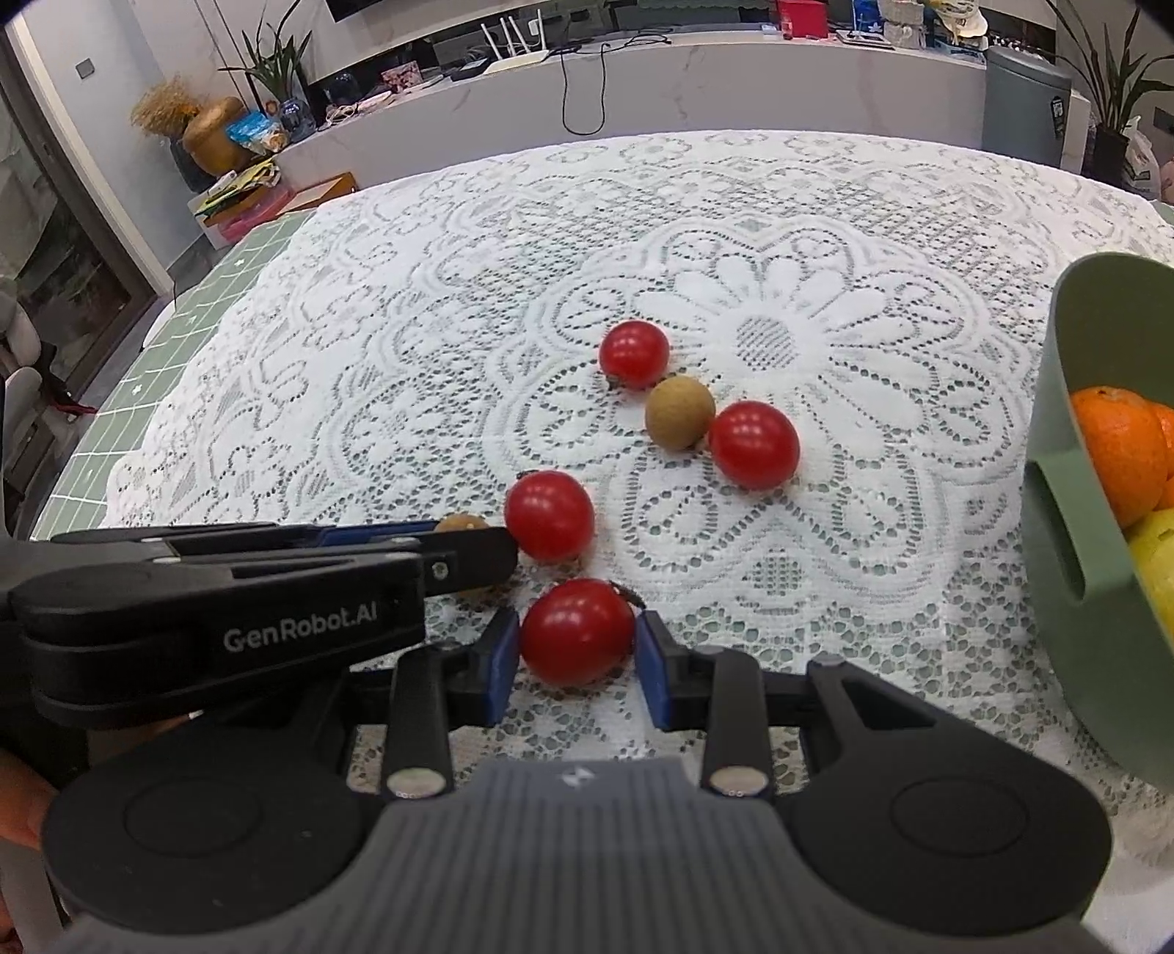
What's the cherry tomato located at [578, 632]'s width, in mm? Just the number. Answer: 30
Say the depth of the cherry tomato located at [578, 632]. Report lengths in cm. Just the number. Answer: 13.1
